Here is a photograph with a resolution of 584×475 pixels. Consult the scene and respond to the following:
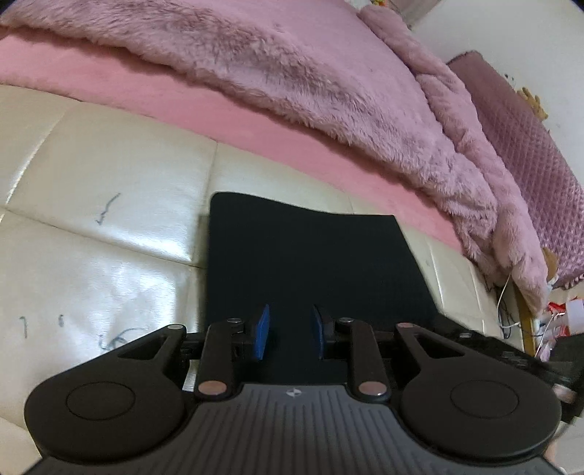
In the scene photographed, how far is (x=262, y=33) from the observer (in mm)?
269

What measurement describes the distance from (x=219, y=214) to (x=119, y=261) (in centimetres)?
9.8

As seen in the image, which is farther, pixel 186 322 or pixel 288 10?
pixel 288 10

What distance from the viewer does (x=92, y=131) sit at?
0.215 m

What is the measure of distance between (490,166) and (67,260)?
0.870 metres

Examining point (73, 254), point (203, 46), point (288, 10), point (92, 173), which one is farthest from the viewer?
point (288, 10)

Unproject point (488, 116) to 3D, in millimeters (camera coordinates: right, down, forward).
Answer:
(1323, -866, 1339)

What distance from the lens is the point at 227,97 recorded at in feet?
1.029

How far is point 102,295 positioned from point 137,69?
27.8cm

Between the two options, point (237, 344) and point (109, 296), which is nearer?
point (237, 344)

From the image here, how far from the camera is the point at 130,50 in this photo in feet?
0.756

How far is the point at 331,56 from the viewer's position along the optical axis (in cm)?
32.9

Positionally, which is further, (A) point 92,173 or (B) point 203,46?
(B) point 203,46

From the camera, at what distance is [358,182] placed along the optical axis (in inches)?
16.27

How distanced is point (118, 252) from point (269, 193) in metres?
0.178

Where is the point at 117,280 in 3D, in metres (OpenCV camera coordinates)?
(-0.142, 0.030, 0.185)

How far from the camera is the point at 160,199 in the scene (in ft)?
0.766

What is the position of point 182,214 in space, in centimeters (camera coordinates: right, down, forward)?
(-10.5, -2.8, 24.1)

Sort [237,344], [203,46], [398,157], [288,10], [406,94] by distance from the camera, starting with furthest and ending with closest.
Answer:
[406,94]
[288,10]
[398,157]
[203,46]
[237,344]

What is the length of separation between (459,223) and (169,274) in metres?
0.605

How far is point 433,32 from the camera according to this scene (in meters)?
1.480

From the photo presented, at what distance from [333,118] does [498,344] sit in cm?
34.0

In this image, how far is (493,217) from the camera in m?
0.522
